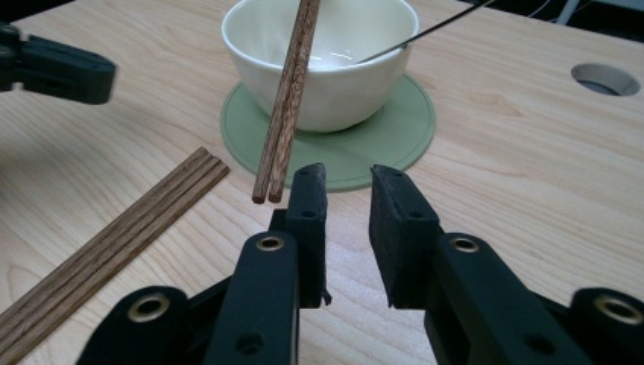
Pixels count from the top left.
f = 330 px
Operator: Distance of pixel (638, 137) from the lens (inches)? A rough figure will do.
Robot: Approximately 9 inches
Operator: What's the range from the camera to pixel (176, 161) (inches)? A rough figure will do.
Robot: Approximately 9 inches
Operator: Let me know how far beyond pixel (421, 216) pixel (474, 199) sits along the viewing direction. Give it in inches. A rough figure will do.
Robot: Approximately 5 inches
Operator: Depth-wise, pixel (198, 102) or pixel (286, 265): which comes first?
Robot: Pixel (286, 265)
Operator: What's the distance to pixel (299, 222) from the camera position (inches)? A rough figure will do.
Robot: Approximately 3 inches
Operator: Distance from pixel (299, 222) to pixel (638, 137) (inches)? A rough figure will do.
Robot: Approximately 11 inches
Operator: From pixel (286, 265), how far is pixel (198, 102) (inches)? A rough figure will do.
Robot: Approximately 9 inches
